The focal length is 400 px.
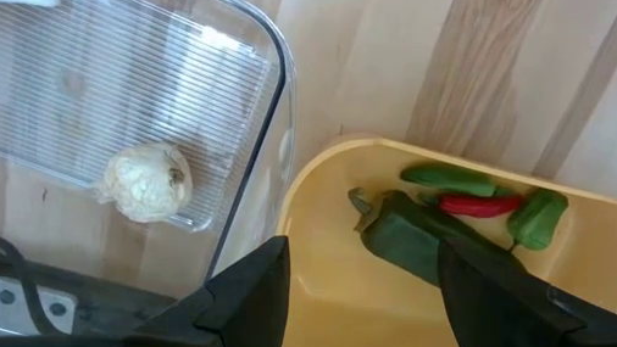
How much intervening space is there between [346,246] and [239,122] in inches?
4.10

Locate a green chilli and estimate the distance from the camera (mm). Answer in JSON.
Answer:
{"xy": [404, 235], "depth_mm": 218}

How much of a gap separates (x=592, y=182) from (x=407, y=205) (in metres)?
0.126

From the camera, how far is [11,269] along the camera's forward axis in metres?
0.256

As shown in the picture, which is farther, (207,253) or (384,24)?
(207,253)

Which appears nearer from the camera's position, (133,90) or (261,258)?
(261,258)

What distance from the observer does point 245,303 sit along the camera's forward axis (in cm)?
6.9

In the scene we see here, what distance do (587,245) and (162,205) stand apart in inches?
10.00

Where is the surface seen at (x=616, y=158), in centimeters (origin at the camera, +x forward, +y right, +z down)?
(23.8, 19.4, -0.9)

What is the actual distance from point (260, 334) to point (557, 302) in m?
0.054

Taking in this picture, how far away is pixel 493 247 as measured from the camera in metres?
0.240

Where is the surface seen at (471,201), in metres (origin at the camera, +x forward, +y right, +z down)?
(0.234, 0.099, 0.017)

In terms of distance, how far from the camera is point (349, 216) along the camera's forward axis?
0.250 m

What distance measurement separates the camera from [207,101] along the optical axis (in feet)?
0.763

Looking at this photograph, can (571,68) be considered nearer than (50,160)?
Yes

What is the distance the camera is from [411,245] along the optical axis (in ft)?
0.721

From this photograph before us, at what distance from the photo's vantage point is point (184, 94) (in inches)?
9.11

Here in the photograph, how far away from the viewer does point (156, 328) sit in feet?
0.199
